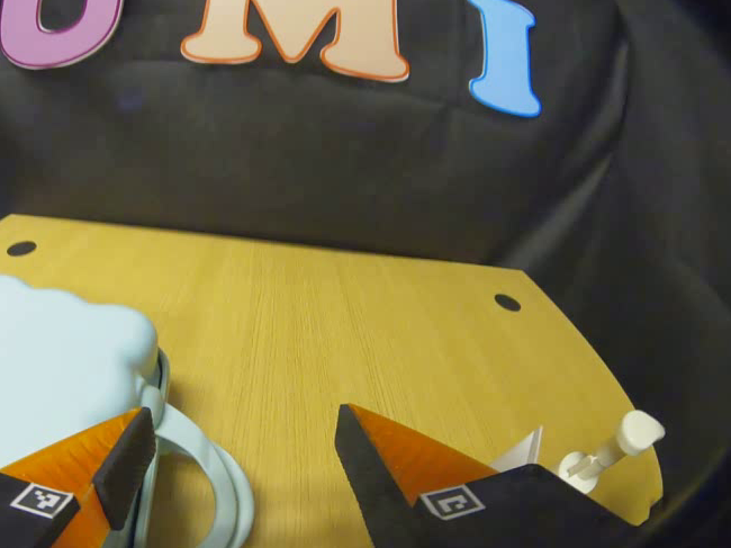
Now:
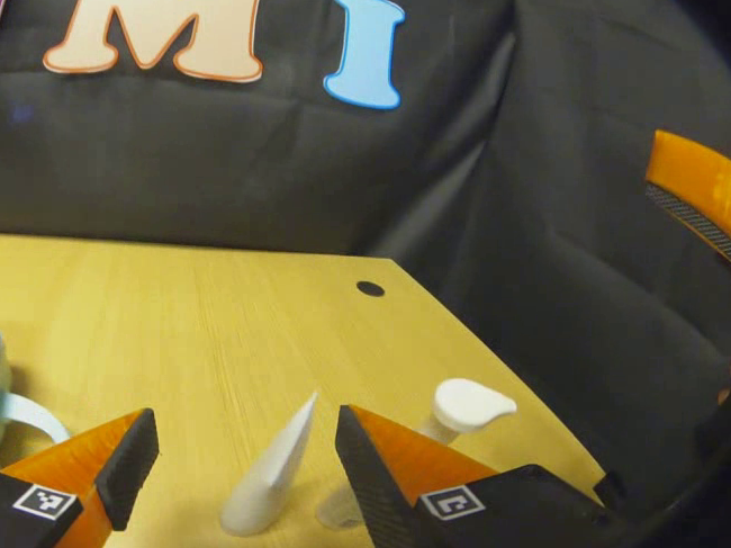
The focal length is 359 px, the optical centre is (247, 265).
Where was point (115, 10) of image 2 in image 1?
[251, 0]
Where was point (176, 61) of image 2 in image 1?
[322, 56]
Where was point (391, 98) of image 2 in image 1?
[533, 105]
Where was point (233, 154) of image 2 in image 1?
[382, 156]
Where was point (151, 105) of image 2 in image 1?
[297, 100]
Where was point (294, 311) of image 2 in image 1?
[438, 323]
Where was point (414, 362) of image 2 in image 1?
[548, 382]
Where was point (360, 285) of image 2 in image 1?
[498, 298]
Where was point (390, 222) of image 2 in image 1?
[524, 234]
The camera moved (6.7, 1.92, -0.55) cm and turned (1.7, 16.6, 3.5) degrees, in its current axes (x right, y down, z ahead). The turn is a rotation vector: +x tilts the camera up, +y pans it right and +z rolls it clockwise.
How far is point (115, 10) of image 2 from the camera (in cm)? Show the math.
Same point in image 1: (251, 0)
Lens distortion: too large to triangulate
Depth ≈ 38.3 cm
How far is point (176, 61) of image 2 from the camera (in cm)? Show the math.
Same point in image 1: (322, 56)
Lens distortion: too large to triangulate
Depth ≈ 45.7 cm
